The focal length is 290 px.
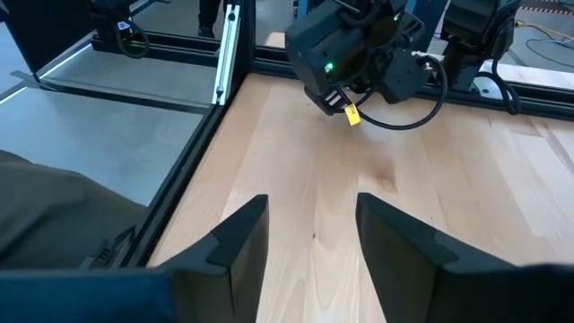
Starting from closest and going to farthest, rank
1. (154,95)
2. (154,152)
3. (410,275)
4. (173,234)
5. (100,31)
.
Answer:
1. (410,275)
2. (173,234)
3. (100,31)
4. (154,152)
5. (154,95)

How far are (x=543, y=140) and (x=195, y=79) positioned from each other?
1907mm

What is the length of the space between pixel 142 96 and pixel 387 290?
78.26 inches

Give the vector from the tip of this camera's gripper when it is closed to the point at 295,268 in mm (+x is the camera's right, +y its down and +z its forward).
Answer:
(-2, 80, 160)

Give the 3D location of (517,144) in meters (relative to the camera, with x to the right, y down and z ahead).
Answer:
(0.337, -0.024, 0.424)

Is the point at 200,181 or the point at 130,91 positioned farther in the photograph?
the point at 130,91

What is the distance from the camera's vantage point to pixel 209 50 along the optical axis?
54.0 cm

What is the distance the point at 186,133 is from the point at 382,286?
1602mm

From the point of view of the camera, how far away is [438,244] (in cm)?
6.8

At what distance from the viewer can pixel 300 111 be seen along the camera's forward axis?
1.474 ft

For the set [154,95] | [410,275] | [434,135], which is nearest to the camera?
[410,275]

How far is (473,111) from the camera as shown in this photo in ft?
1.572

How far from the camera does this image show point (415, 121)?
0.449 metres

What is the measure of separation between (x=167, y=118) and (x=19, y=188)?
1291 mm

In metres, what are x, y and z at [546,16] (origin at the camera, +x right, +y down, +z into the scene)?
(3.045, -1.691, 3.407)

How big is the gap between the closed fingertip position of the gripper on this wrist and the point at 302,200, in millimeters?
219

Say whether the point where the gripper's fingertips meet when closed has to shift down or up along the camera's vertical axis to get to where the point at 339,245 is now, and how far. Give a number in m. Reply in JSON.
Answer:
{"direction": "down", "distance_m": 0.064}

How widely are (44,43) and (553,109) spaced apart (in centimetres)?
250.4

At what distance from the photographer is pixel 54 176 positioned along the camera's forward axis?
0.468 metres

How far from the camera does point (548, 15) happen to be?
3433 millimetres

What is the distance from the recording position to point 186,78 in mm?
1976

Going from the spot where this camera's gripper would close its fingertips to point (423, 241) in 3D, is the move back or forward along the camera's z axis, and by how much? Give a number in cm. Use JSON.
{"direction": "back", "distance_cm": 4.0}

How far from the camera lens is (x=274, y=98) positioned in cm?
47.3

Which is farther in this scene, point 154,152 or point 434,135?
point 154,152

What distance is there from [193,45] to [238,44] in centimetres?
11.9

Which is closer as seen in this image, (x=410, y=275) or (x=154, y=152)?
(x=410, y=275)

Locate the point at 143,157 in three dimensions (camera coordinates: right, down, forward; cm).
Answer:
(-69.4, -1.9, 142.7)
